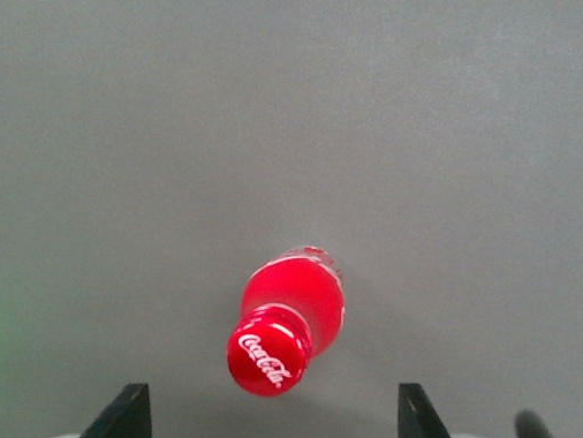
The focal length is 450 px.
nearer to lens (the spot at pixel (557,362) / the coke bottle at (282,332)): The coke bottle at (282,332).
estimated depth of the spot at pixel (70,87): 336 mm.
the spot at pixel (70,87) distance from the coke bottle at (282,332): 294 mm.
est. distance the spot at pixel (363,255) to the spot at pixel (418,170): 73 mm.
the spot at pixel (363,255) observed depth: 325 mm.
